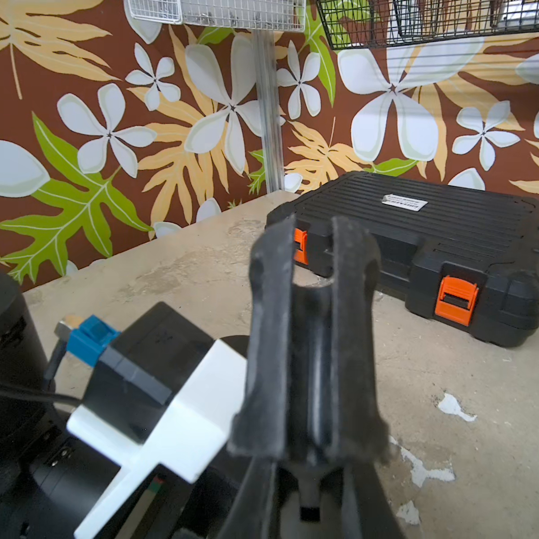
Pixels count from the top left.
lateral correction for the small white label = right
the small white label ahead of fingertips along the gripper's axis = 414 mm
